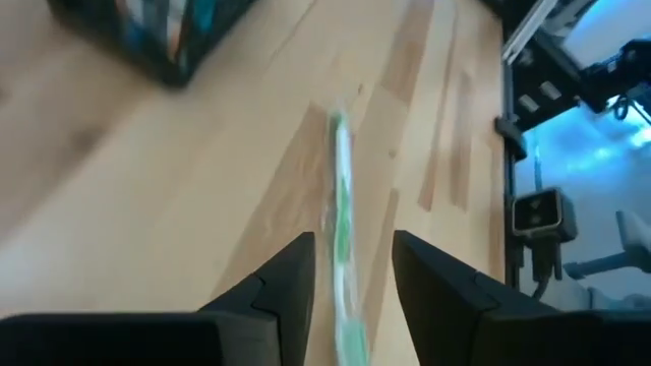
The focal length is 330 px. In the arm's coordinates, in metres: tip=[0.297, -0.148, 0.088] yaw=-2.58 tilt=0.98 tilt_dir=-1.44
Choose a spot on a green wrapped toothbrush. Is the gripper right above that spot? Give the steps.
Green wrapped toothbrush: pixel (341, 204)
Going straight down, the gripper lands at: (252, 293)
Error right in the picture ≈ 0.058 m
Error up in the picture ≈ 0.068 m
Picture right, in the arm's axes = (cos(yaw), sin(yaw)) = (cos(-2.58), sin(-2.58)) = (-0.846, -0.533)
Picture up, in the arm's axes = (-sin(yaw), cos(yaw)) = (0.533, -0.846)
Move = error right * picture right + error up * picture up = 0.058 * (-0.846, -0.533) + 0.068 * (0.533, -0.846) = (-0.013, -0.088) m
Goal = tip + move = (0.297, -0.148) + (-0.013, -0.088) = (0.284, -0.236) m
Distance to move = sqrt((-0.013)^2 + (-0.088)^2) = 0.089 m
Lined up (within 0.02 m)? 0.089 >= 0.02, so no
